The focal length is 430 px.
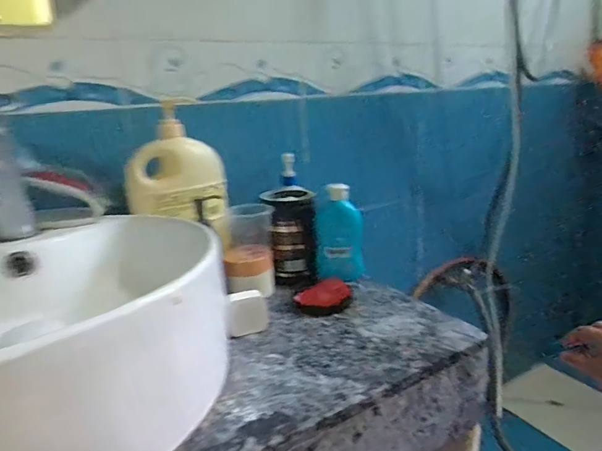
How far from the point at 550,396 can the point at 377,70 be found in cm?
101.8

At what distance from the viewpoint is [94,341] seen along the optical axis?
0.382 meters

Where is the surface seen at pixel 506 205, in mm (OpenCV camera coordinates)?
(501, -49, 1035)

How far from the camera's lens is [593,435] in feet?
3.716

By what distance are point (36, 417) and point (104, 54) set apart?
521 mm

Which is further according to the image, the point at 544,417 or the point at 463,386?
the point at 544,417

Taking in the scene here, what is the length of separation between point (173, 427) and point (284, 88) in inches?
24.52

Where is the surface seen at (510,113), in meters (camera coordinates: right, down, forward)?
(0.474, -0.252, 0.960)

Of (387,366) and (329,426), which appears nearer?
(329,426)

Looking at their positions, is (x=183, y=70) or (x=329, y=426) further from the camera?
(x=183, y=70)

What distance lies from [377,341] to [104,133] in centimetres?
51.6

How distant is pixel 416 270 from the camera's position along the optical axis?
1182mm

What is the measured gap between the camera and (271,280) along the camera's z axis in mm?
669

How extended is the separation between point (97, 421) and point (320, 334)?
26.9 centimetres

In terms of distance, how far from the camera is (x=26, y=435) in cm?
35.7

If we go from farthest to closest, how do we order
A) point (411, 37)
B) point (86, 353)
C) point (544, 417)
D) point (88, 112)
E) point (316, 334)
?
point (544, 417)
point (411, 37)
point (88, 112)
point (316, 334)
point (86, 353)

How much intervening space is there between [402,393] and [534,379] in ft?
3.184

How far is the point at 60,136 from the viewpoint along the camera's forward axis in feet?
2.060

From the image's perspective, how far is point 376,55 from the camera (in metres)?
0.917

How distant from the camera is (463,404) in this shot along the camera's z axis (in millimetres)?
521

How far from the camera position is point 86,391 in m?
0.375

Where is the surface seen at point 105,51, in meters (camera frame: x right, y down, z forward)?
(-0.299, -0.266, 0.650)

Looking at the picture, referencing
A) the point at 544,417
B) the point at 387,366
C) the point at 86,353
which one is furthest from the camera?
the point at 544,417
